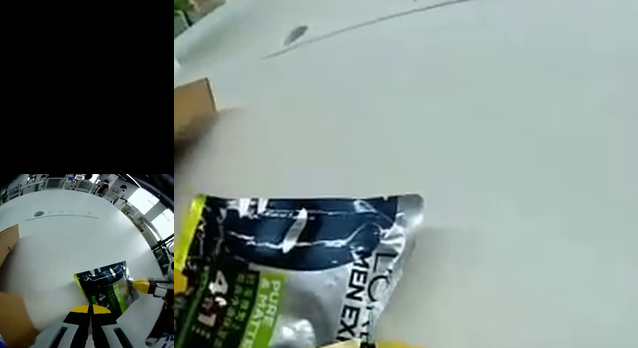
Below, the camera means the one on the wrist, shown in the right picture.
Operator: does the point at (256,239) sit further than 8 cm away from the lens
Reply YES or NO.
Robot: YES
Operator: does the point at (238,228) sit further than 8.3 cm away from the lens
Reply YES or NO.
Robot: YES
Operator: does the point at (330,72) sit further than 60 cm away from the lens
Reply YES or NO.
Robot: NO
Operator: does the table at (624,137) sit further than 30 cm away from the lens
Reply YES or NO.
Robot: NO
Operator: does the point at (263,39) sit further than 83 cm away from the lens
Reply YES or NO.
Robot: NO
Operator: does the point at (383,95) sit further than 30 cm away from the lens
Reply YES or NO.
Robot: NO
